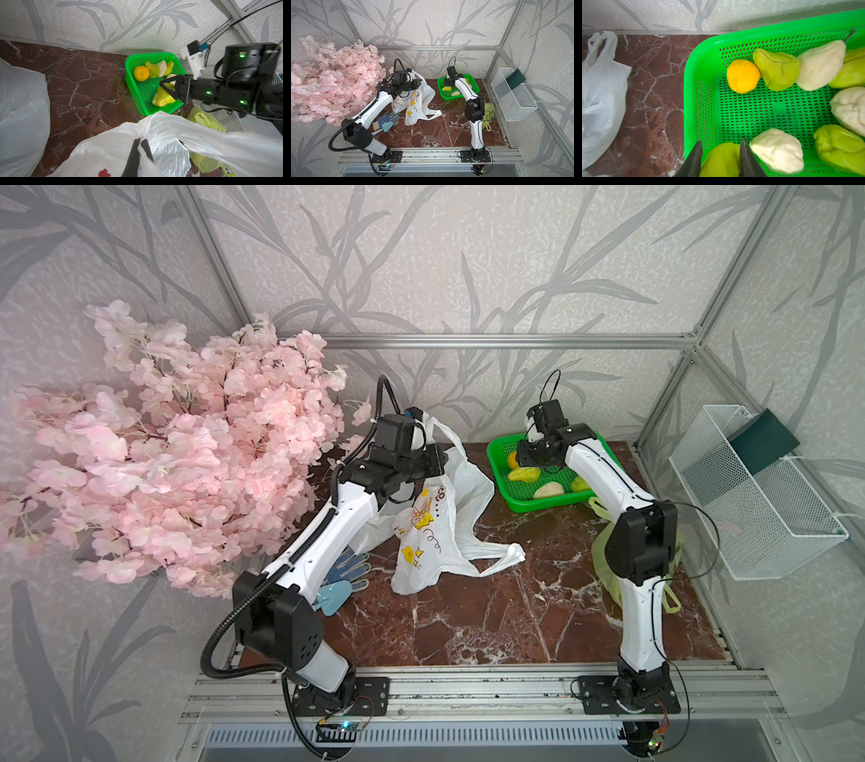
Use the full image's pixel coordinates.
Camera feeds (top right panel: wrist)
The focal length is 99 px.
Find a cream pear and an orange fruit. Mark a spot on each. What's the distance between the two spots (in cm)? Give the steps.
Cream pear: pixel (777, 150), depth ≈ 16.5 cm
Orange fruit: pixel (742, 76), depth ≈ 19.2 cm
Difference in the image plane ≈ 12.8 cm
Depth difference = 19.2 - 16.5 = 2.7 cm
Total distance = √(difference in the image plane² + depth difference²) = √(12.8² + 2.7²) = 13.1 cm
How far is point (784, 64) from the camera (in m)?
0.17
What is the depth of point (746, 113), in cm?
24.3
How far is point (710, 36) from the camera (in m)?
0.30
